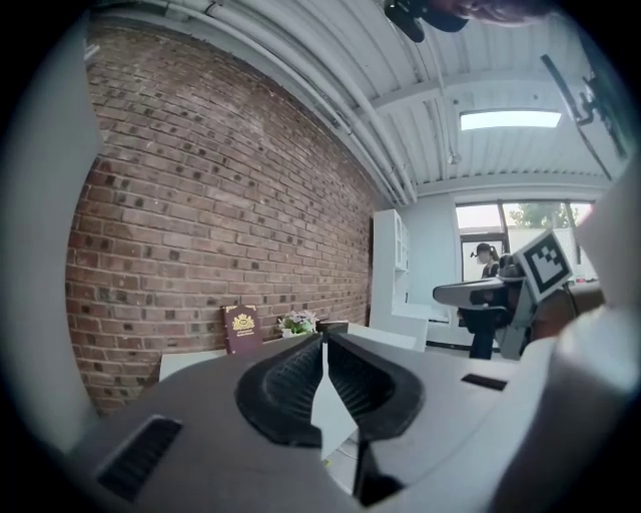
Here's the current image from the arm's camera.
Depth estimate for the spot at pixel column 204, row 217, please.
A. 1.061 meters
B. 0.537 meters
B
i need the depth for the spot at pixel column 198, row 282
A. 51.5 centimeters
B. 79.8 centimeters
A
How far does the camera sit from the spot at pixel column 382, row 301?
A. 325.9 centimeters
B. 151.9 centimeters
B
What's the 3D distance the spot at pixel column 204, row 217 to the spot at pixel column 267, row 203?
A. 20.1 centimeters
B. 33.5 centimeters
B
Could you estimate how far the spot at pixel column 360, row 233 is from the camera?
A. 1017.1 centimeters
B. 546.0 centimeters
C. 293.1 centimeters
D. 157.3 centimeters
D
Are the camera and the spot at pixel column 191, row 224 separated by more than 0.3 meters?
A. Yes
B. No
A
